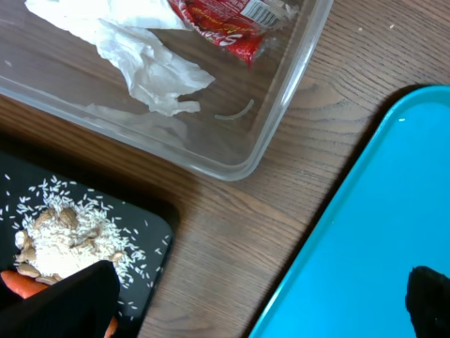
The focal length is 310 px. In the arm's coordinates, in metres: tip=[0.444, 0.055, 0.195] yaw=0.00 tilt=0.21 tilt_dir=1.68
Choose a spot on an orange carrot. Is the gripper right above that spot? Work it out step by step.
Orange carrot: at (20, 283)
Spot straight below the gripper: (267, 153)
Offset right in the image ≈ -0.260 m
Offset up in the image ≈ -0.143 m
Image right, in the arm's axes = (cos(yaw), sin(yaw)) = (cos(0.00), sin(0.00)) = (1.000, 0.000)
Image up, in the arm's axes = (-sin(yaw), cos(yaw)) = (0.000, 1.000)
Move = offset right × image right + offset up × image up = -0.260 × (1.000, 0.000) + (-0.143) × (0.000, 1.000) = (-0.260, -0.143) m
Target = tip + move = (0.444, 0.055) + (-0.260, -0.143) = (0.184, -0.088) m
Distance to move = √((-0.260)² + (-0.143)²) = 0.297 m
Lined up (within 0.02 m)? 0.297 ≥ 0.02, so no
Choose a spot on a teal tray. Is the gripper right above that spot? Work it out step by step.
Teal tray: at (446, 203)
Spot straight below the gripper: (267, 153)
Offset right in the image ≈ 0.173 m
Offset up in the image ≈ -0.044 m
Image right, in the arm's axes = (cos(yaw), sin(yaw)) = (cos(0.00), sin(0.00)) = (1.000, 0.000)
Image up, in the arm's axes = (-sin(yaw), cos(yaw)) = (0.000, 1.000)
Move = offset right × image right + offset up × image up = 0.173 × (1.000, 0.000) + (-0.044) × (0.000, 1.000) = (0.173, -0.044) m
Target = tip + move = (0.444, 0.055) + (0.173, -0.044) = (0.617, 0.011) m
Distance to move = √(0.173² + (-0.044)²) = 0.179 m
Lined up (within 0.02 m)? 0.179 ≥ 0.02, so no
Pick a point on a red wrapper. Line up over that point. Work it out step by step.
Red wrapper: at (232, 22)
Spot straight below the gripper: (267, 153)
Offset right in the image ≈ -0.028 m
Offset up in the image ≈ 0.106 m
Image right, in the arm's axes = (cos(yaw), sin(yaw)) = (cos(0.00), sin(0.00)) = (1.000, 0.000)
Image up, in the arm's axes = (-sin(yaw), cos(yaw)) = (0.000, 1.000)
Move = offset right × image right + offset up × image up = -0.028 × (1.000, 0.000) + 0.106 × (0.000, 1.000) = (-0.028, 0.106) m
Target = tip + move = (0.444, 0.055) + (-0.028, 0.106) = (0.416, 0.161) m
Distance to move = √((-0.028)² + 0.106²) = 0.110 m
Lined up already (within 0.02 m)? 0.110 ≥ 0.02, so no
